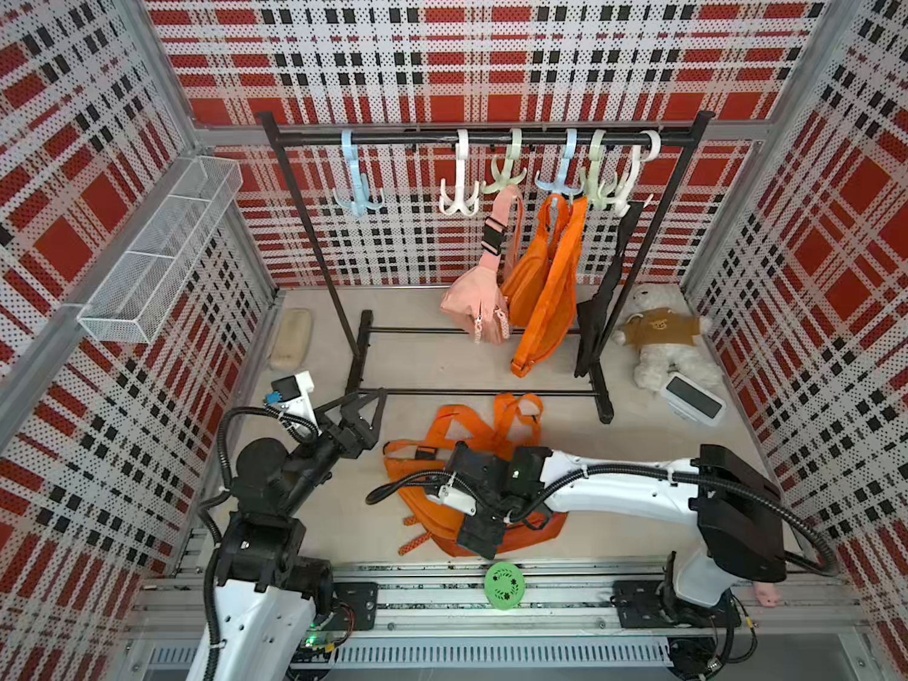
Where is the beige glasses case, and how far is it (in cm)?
(293, 335), 108.9 cm
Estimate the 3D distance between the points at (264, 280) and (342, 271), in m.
0.21
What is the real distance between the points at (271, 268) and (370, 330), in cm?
35.3
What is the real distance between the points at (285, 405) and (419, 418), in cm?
41.7
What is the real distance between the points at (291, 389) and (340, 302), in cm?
34.7
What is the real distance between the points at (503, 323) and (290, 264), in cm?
66.9
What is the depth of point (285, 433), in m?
0.60
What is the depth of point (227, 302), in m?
1.07
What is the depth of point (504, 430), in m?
0.96
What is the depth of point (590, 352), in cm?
85.5
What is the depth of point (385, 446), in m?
0.91
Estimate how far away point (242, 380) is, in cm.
110.8
